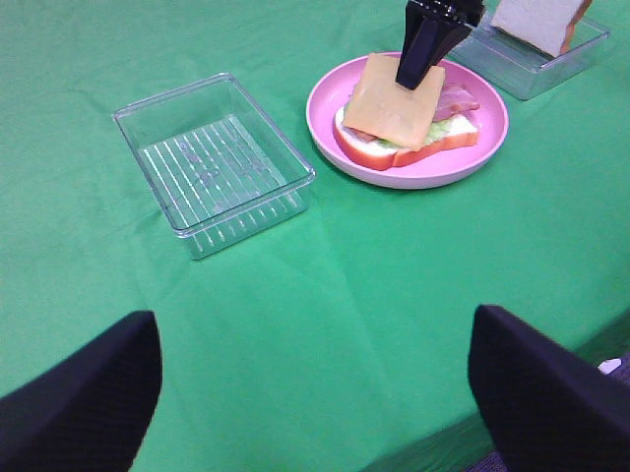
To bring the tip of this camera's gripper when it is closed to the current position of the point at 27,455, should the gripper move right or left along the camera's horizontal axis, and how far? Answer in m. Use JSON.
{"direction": "left", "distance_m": 0.039}

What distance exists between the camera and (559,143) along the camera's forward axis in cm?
52.2

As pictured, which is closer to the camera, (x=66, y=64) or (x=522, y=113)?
(x=522, y=113)

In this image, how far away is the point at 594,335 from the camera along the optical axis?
15.29 inches

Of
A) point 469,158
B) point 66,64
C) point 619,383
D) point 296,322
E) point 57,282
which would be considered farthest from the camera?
point 66,64

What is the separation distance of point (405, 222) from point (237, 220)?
0.16 metres

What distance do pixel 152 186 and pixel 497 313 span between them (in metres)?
0.37

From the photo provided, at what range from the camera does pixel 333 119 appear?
0.54m

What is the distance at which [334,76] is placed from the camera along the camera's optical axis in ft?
1.84

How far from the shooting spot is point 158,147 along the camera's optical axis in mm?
532

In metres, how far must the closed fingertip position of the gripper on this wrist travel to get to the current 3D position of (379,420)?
0.25

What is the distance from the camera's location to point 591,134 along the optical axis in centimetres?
53.0

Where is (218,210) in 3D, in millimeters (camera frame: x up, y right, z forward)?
(3, -92, 469)

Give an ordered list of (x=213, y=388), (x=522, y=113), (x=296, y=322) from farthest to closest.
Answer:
1. (x=522, y=113)
2. (x=296, y=322)
3. (x=213, y=388)

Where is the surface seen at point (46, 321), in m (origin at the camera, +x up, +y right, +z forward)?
(-0.087, -0.217, 0.399)

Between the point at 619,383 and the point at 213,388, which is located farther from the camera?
the point at 213,388

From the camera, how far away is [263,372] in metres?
0.37

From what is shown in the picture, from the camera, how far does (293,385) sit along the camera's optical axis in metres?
0.36

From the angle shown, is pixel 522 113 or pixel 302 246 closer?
pixel 302 246

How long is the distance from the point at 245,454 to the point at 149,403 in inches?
9.81

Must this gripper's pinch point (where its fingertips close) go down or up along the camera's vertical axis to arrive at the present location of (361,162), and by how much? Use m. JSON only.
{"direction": "up", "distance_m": 0.084}

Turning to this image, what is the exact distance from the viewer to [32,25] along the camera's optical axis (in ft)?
2.34

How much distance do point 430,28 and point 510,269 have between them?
22.9 cm

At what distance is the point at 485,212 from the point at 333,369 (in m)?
0.21

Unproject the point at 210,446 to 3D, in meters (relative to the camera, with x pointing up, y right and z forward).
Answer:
(-0.159, -0.070, 0.335)

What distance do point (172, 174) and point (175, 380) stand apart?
22.0 cm

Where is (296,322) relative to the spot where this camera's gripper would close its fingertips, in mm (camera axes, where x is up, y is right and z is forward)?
(-55, -13, 272)
